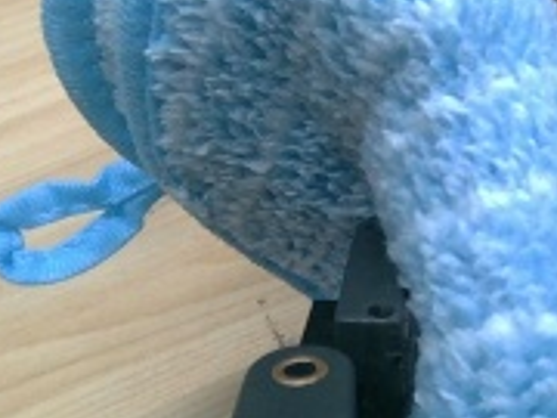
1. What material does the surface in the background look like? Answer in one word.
Wood
2. Is it pixel (100,314) or the fluffy blue cloth near (487,212) that's closer to the camera? Answer in a sentence.
The fluffy blue cloth near (487,212) is nearer the lens.
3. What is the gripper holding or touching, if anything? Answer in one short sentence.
The gripper is touching a fluffy blue cloth.
4. How far does the camera sit from pixel (369,94)? Tell me briefly.
Depth: 7.9 cm.
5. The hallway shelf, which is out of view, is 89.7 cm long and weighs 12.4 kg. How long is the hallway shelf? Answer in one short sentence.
The hallway shelf is 89.7 cm long.
6. What depth does the camera see pixel (100,376) at? Tell me briefly.
Maybe 22.4 cm.
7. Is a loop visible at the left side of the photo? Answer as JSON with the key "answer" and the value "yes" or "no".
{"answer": "yes"}
8. Based on this photo, what's the distance between the fluffy blue cloth near (487,212) and pixel (369,366)? Tell me briefly.
Somewhere around 2.2 cm.
